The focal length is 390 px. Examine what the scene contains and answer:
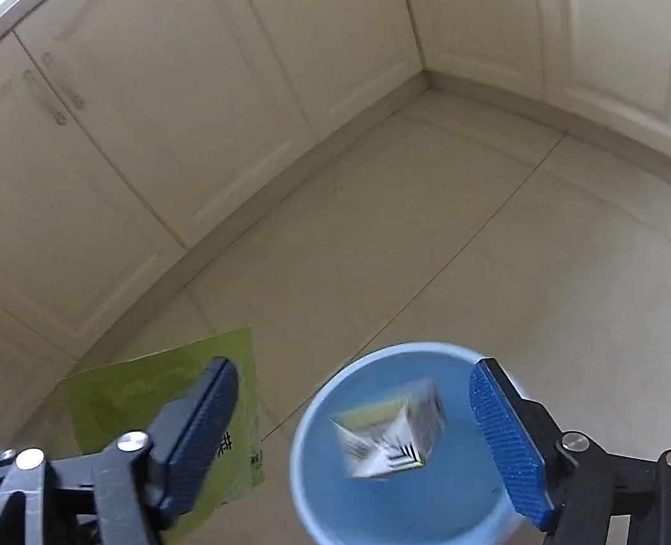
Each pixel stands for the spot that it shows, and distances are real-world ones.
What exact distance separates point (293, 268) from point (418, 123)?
1.892ft

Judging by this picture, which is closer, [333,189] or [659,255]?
[659,255]

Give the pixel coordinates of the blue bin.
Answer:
[405, 542]

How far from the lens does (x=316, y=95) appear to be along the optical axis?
0.95 meters

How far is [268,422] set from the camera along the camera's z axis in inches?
27.91

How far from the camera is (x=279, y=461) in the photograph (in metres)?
0.65

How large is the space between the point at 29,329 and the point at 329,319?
75.2 cm

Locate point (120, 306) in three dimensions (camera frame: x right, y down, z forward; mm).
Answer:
(-558, 91, 902)

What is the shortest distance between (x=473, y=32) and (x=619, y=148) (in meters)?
0.48

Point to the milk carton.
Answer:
[392,439]

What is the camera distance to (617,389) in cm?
51.0

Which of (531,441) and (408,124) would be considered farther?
(408,124)

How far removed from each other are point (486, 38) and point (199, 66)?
2.320 ft

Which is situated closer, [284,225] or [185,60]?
[185,60]

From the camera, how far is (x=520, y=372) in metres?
0.60

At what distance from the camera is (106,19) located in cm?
53.4

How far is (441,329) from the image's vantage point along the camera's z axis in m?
0.71

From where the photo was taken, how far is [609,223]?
2.238 feet

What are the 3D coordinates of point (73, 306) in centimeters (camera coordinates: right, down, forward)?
(-64.9, 8.6, 80.3)

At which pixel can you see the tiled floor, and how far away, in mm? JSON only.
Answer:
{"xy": [480, 266], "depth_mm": 750}
